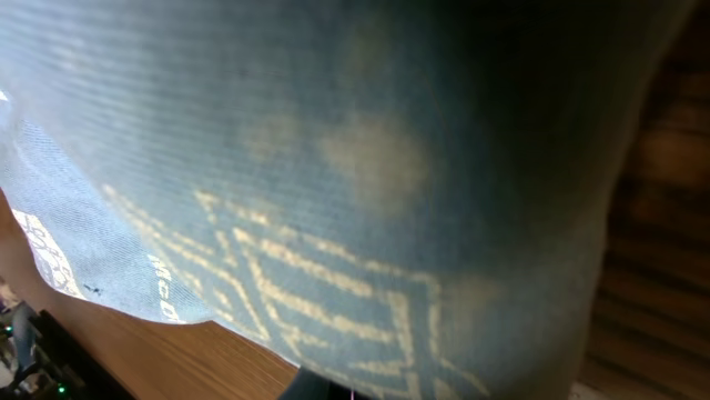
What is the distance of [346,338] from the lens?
6.0cm

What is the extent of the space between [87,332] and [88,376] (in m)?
0.096

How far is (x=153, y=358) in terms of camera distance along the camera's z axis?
0.265 meters

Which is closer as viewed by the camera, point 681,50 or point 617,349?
point 681,50

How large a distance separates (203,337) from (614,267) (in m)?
0.188

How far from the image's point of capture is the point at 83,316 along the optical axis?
1.135 feet

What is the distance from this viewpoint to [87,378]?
42.4cm

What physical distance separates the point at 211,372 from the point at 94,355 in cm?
29.4

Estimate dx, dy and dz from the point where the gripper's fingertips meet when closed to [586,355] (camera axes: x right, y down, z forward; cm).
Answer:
(4.6, -0.4, -2.5)

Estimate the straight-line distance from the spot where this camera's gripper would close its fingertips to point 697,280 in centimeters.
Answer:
7.0

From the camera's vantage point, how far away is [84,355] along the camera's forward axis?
16.93 inches

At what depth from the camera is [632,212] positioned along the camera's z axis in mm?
56

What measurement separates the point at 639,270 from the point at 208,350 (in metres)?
0.197

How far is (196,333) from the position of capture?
0.192m

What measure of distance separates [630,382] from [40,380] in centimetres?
58.3

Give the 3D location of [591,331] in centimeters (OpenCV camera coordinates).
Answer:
(4.5, 2.5, 6.7)

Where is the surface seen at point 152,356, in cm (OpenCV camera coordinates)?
(-14.7, 11.7, 26.4)

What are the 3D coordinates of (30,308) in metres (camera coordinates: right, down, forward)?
(-0.463, 0.158, 0.514)

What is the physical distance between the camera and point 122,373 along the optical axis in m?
0.355

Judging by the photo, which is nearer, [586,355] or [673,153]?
[673,153]

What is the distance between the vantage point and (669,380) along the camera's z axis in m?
0.064
